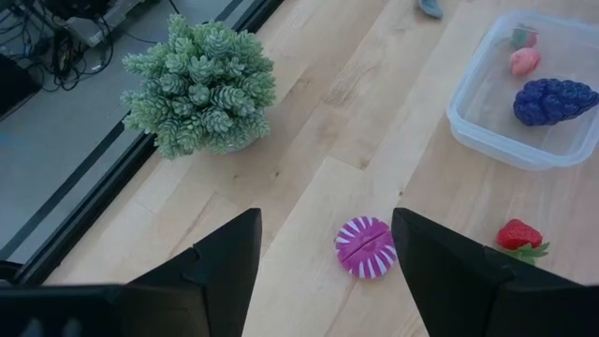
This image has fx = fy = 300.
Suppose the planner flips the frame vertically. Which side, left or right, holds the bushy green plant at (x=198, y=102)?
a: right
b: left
b: left
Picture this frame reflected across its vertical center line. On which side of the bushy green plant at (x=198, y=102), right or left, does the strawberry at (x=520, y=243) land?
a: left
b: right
a: left
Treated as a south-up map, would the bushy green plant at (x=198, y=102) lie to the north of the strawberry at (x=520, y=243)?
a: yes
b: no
b: no
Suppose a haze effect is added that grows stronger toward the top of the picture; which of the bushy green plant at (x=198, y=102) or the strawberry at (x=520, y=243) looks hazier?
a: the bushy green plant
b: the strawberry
a: the bushy green plant
